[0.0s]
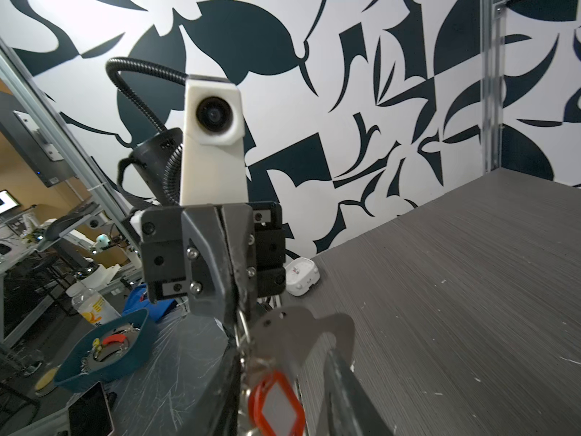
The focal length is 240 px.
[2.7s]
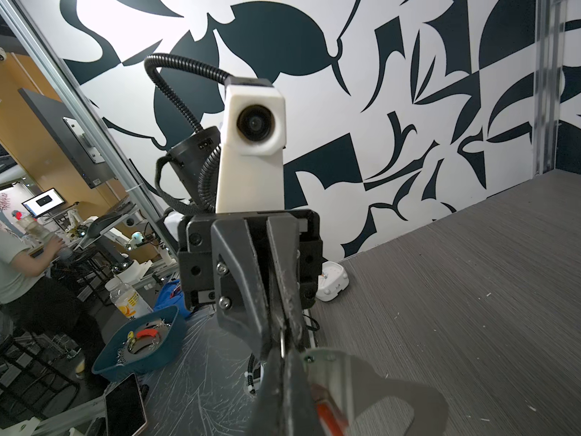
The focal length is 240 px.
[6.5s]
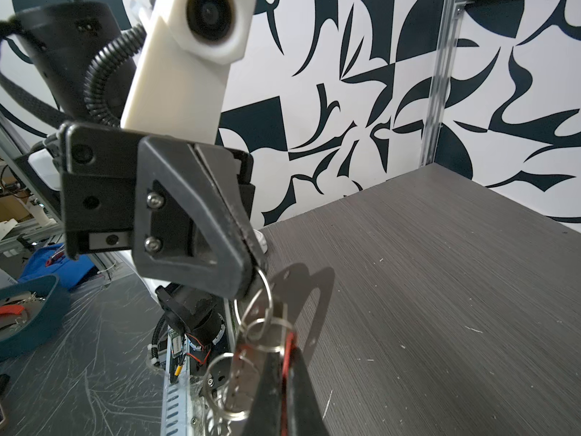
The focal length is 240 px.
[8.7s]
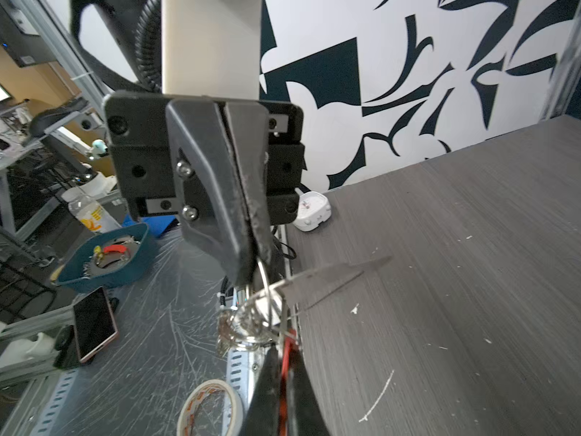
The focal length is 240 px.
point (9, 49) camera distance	15.9 inches
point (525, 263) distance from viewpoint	15.7 inches
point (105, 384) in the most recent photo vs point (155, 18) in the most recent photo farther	point (105, 384) in the most recent photo
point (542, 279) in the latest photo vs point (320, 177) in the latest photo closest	point (542, 279) in the latest photo
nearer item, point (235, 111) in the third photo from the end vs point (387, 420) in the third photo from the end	point (235, 111) in the third photo from the end
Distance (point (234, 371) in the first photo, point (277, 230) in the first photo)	4.6 inches
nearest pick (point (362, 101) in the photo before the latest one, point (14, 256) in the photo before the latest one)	point (362, 101) in the photo before the latest one
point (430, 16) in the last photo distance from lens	20.2 inches
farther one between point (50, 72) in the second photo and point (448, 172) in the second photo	point (448, 172) in the second photo
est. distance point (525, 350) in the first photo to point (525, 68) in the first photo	24.0 inches
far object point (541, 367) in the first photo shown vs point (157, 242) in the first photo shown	point (541, 367) in the first photo shown
